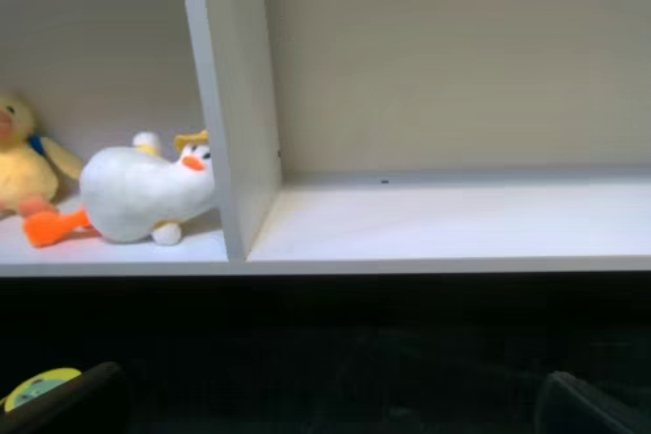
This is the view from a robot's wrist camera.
### Is the white duck seen at <146, 193> on the gripper's right or left side?
1. right
2. left
2

### 50 centimeters forward along the gripper axis — would that still leave it short of the white duck seen at <146, 193>?
1. Yes
2. No
2

### Horizontal alignment with the yellow plush duck seen at <7, 162> requires moving which way, left or right?
1. right
2. left
2

### How far ahead of the fingertips is the yellow plush duck seen at <7, 162>, measured along the gripper's pointing direction?
1. 17 centimeters
2. 95 centimeters
3. 54 centimeters
4. 31 centimeters
4

